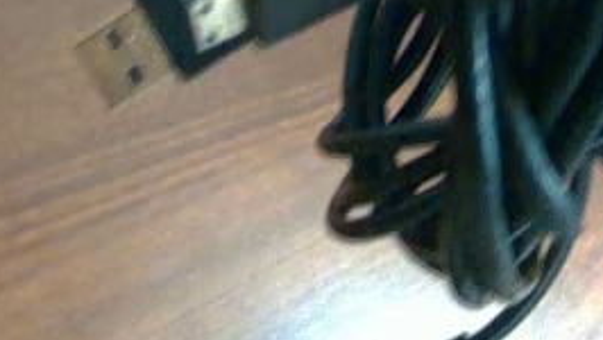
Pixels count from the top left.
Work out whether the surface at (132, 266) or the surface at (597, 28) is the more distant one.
surface at (132, 266)
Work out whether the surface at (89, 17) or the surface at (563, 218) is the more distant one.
surface at (89, 17)
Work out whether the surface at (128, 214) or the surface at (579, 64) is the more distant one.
surface at (128, 214)
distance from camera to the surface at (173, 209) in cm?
43.8
